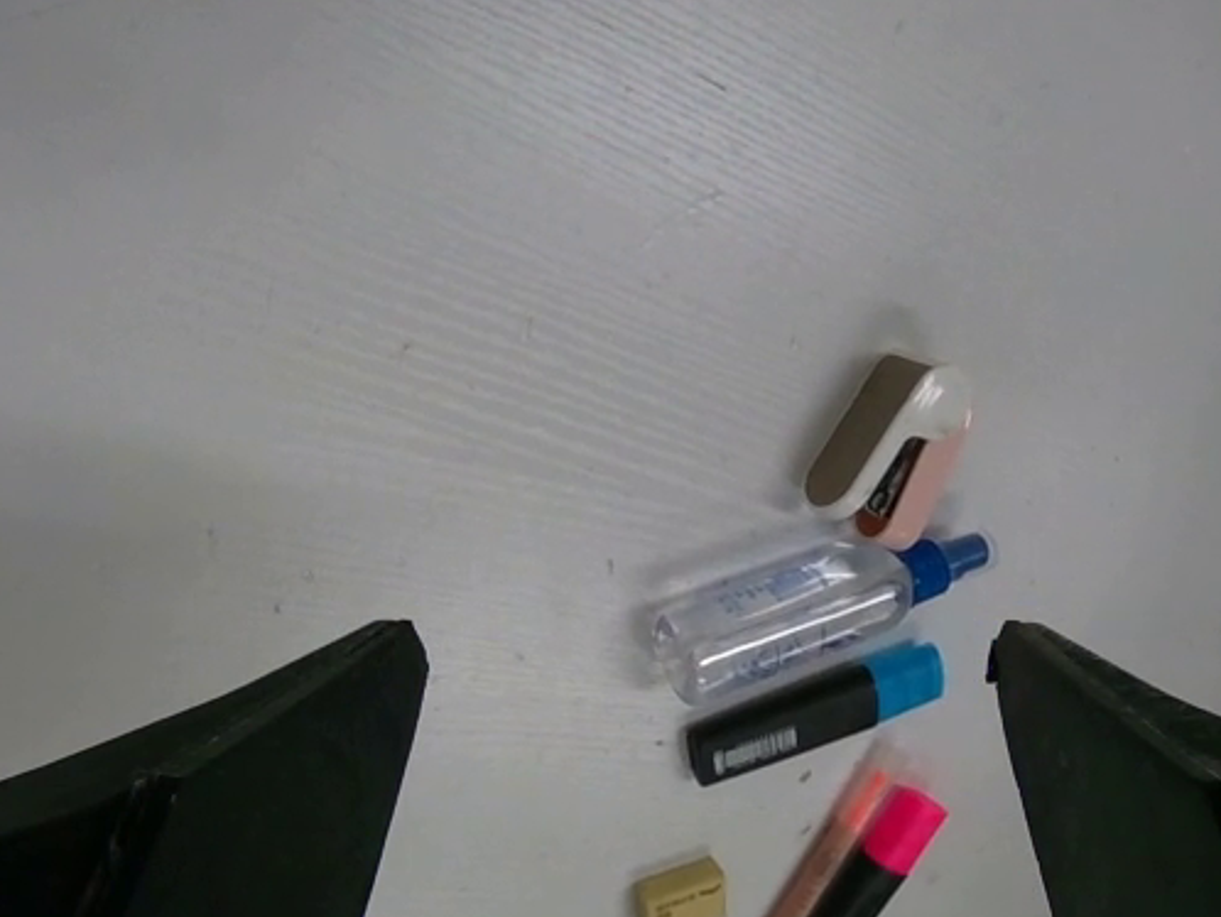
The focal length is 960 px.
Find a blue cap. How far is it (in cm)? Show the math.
Position in the image: (910, 670)
Endpoints: (896, 647), (916, 708)
Apparent size = √((916 - 896)² + (708 - 647)²) = 64 px
Actual size ≈ 2.5 cm
Depth = focal length · actual size / apparent size = 960 · 2.5 / 64 = 37.5 cm
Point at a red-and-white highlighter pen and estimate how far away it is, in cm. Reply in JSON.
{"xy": [910, 817], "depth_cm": 40.3}
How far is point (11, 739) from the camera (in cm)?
24.2
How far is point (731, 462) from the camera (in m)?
0.317
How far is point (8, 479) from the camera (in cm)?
22.4
